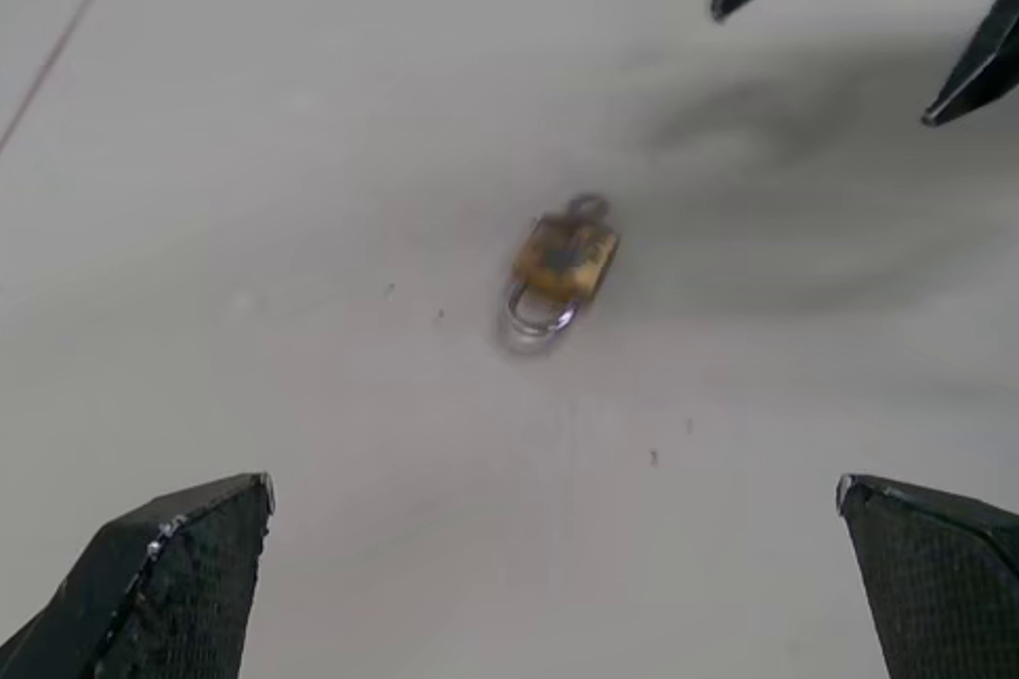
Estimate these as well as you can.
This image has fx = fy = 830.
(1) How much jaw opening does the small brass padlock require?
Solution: 2.3 cm
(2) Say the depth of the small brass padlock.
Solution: 21.3 cm
